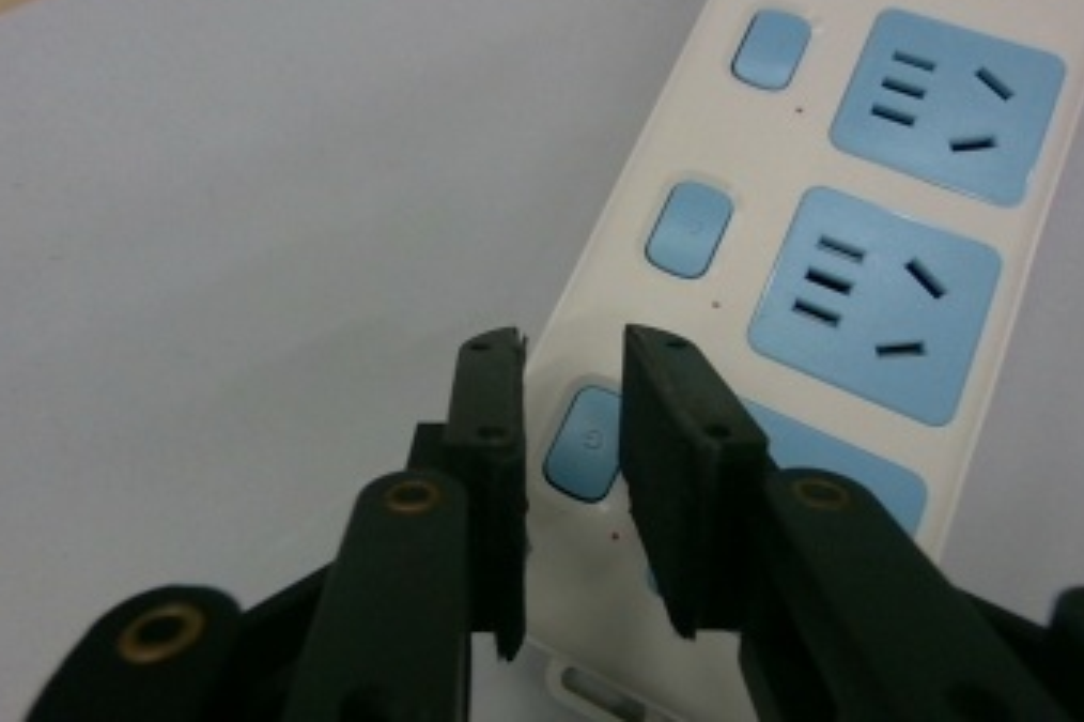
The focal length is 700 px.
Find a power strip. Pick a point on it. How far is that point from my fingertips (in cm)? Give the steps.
Where the fingertips would meet: pixel (579, 377), depth ≈ 11.2 cm
Power strip: pixel (816, 232), depth ≈ 12.0 cm
Ahead = object depth - fingertip depth = 12.0 - 11.2 = 0.8 cm
Right of the fingertips ≈ 4.2 cm
Down from the fingertips ≈ -2.5 cm
Total distance = √(ahead² + right² + down²) = √(0.8² + 4.2² + (-2.5)²) = 5.0 cm
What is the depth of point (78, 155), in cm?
17.6
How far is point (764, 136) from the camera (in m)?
0.127
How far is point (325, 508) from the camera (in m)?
0.143
